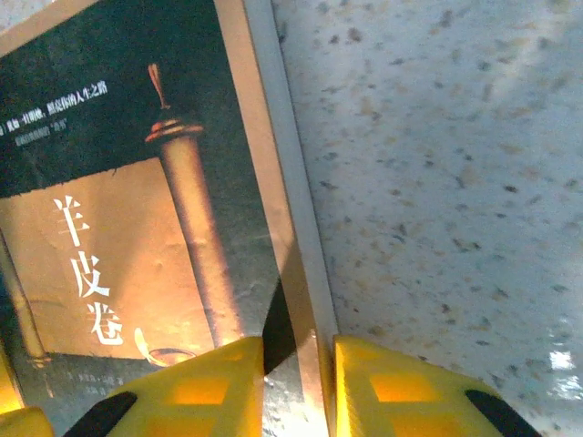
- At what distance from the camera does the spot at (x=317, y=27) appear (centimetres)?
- 8.3 centimetres.
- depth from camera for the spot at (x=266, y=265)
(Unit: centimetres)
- 8.6 centimetres.
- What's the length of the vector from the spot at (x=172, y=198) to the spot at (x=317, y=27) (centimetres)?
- 5.4 centimetres.
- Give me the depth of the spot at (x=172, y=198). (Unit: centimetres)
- 9.2 centimetres.
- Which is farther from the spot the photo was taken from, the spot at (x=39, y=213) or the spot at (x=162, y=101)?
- The spot at (x=39, y=213).
